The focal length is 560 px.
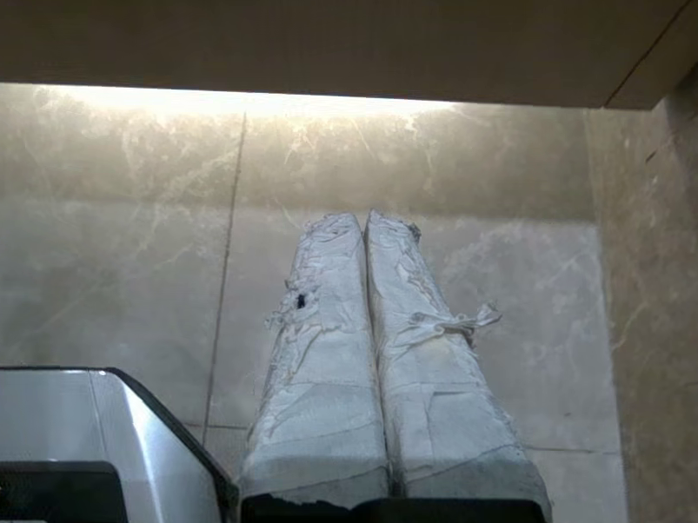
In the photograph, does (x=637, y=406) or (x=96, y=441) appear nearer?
(x=96, y=441)

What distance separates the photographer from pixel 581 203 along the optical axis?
2.904 ft

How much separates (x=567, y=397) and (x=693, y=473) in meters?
0.174

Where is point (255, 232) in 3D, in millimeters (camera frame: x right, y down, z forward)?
(-143, -44, 849)

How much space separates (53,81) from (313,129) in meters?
0.389

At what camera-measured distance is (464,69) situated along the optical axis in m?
0.661

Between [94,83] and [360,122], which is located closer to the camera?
[94,83]

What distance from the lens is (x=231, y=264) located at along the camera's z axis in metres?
0.830

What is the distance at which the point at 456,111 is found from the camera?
0.934 metres

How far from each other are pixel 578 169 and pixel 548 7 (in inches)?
15.29

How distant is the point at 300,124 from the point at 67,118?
0.390 meters

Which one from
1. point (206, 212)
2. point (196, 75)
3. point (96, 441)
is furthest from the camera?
point (206, 212)

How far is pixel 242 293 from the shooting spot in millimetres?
815

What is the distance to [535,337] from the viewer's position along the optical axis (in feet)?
2.655

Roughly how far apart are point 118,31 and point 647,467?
2.654 feet

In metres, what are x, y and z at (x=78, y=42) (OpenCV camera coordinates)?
(-0.304, -0.246, 0.609)

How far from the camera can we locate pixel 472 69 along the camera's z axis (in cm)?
66.1

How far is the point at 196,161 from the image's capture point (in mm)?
887

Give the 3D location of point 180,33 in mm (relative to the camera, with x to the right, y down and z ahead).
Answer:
(-184, -248, 598)

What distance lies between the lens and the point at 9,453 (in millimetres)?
509

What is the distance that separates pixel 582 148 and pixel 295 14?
55.1 cm

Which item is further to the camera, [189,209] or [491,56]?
[189,209]

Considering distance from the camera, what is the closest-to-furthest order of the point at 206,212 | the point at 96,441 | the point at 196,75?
the point at 96,441, the point at 196,75, the point at 206,212
